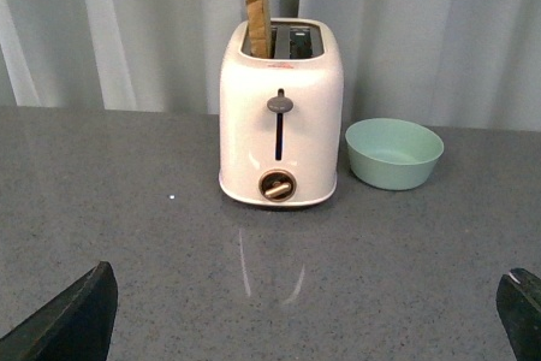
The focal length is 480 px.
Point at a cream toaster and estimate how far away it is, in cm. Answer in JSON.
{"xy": [283, 99], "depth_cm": 44.4}
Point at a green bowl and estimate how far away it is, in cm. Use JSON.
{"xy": [396, 153], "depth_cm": 64.9}
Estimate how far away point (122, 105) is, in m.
0.78
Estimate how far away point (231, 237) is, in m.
0.50
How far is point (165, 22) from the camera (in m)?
0.72
